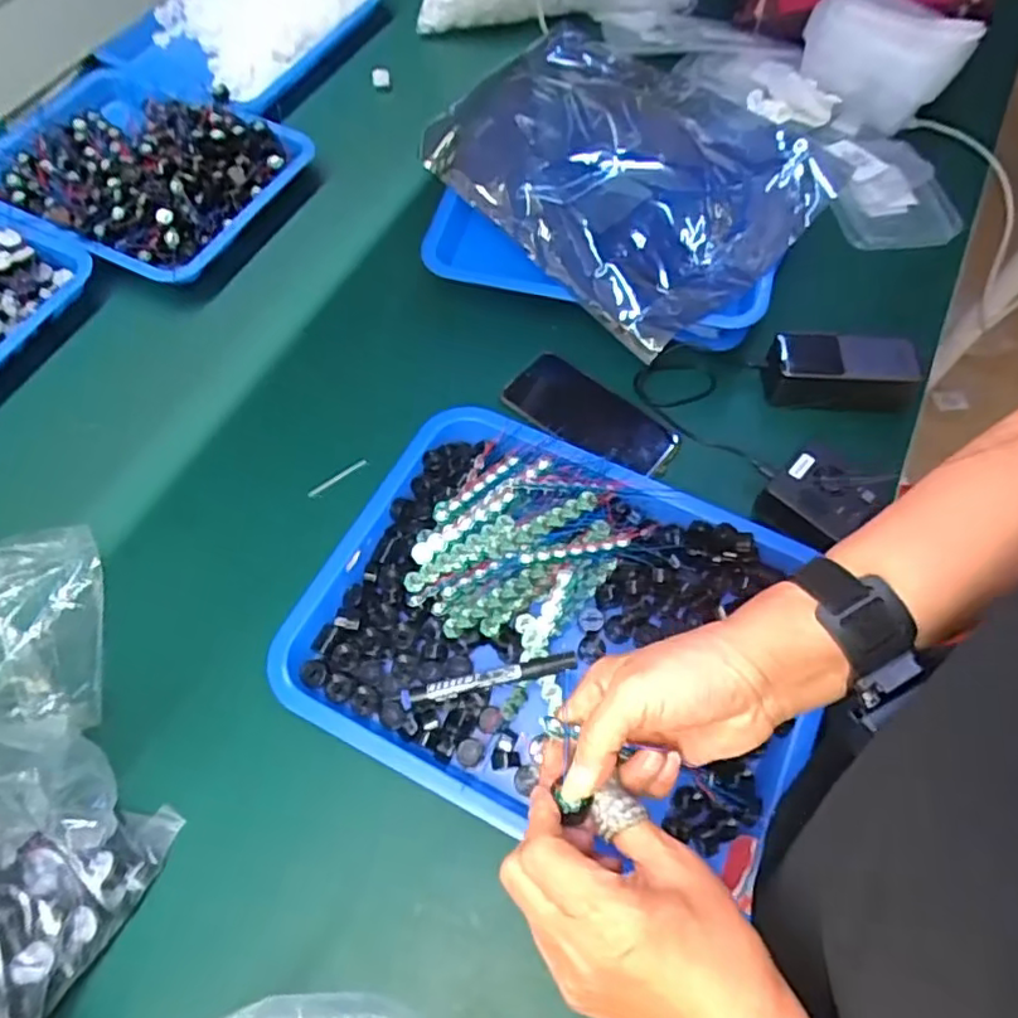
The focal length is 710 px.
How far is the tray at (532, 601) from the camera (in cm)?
54.8
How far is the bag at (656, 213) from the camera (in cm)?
67.4
